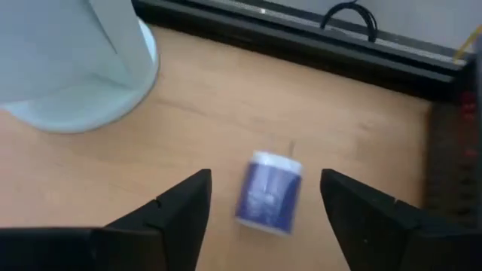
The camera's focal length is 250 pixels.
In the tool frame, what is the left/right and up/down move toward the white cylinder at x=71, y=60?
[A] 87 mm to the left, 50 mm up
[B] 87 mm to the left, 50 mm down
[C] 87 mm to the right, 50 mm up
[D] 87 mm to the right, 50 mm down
[A] 87 mm to the left, 50 mm up

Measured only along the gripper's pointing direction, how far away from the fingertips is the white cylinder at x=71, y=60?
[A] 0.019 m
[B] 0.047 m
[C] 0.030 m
[A] 0.019 m

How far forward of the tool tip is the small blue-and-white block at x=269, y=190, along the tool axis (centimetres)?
0.7 cm

